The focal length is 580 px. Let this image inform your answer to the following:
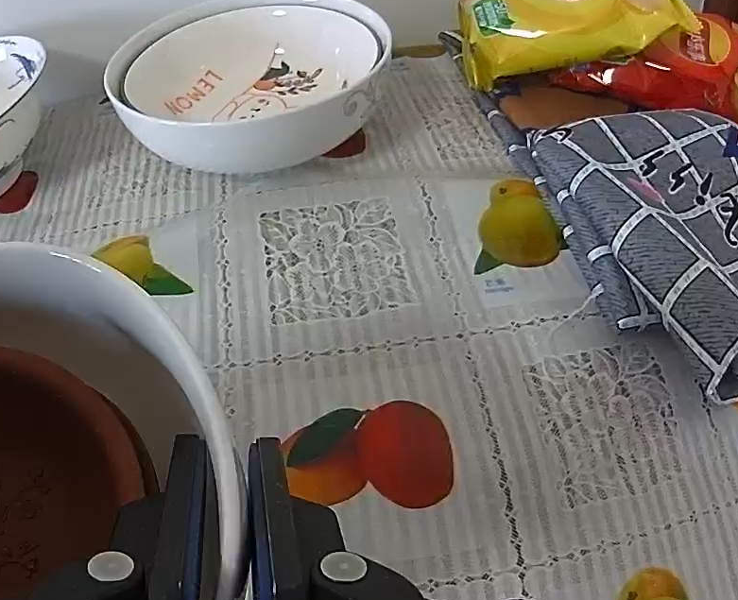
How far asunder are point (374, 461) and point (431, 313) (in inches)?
3.46

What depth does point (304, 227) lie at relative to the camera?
336 mm

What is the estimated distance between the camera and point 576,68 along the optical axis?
412mm

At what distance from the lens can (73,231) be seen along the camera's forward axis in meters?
0.346

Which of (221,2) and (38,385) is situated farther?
(221,2)

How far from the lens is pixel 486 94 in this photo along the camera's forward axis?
1.401ft

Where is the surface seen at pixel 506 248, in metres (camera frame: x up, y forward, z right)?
(0.029, 0.338, 0.082)

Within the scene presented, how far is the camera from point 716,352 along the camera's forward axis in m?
0.235

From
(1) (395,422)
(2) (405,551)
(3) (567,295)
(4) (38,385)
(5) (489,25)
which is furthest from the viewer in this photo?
(5) (489,25)

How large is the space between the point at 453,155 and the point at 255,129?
0.475 ft

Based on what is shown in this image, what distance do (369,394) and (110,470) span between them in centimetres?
18.1

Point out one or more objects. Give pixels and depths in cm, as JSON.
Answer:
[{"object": "checked cloth", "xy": [724, 247], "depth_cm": 30.1}]

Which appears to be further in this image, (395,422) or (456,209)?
(456,209)

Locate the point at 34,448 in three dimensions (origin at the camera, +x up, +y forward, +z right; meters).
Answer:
(-0.033, 0.110, -0.072)

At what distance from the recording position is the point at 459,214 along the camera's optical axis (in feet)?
1.138

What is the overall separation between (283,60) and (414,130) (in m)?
0.122

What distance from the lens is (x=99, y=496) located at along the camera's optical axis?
105 millimetres

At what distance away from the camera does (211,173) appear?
1.242 ft
